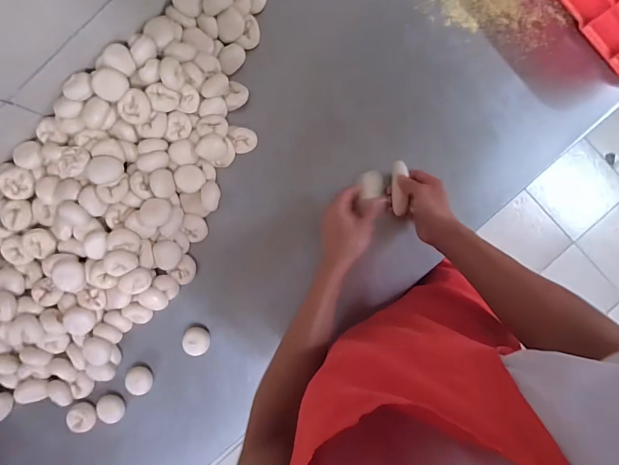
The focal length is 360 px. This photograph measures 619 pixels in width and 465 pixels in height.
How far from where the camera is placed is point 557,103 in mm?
611

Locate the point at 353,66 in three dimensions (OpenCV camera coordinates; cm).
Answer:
(7.6, -28.6, 62.3)

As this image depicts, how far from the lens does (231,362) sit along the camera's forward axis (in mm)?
665

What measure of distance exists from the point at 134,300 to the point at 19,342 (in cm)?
21.1

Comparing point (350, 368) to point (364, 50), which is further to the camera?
point (364, 50)

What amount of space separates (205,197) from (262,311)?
0.222m

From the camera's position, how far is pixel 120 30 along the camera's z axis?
1.832 ft

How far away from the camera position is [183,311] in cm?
64.9

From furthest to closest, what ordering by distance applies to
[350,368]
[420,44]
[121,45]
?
1. [420,44]
2. [121,45]
3. [350,368]

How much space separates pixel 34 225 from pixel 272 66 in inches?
19.30

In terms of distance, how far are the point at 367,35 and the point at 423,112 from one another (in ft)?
0.526

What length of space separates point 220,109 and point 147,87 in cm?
11.5

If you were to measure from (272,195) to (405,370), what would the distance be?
41.5 centimetres

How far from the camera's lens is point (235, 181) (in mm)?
634

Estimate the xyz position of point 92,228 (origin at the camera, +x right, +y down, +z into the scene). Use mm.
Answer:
(-346, -7, 578)

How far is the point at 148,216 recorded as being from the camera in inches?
23.71

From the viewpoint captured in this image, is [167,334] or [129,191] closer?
[129,191]

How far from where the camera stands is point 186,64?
579 mm

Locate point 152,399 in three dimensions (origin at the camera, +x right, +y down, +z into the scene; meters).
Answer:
(-0.289, 0.307, 0.667)

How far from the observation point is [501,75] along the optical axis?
61.9cm

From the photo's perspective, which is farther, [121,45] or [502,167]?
[502,167]

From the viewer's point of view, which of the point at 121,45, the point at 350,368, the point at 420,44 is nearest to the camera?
the point at 350,368

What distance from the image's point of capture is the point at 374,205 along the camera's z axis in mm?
533
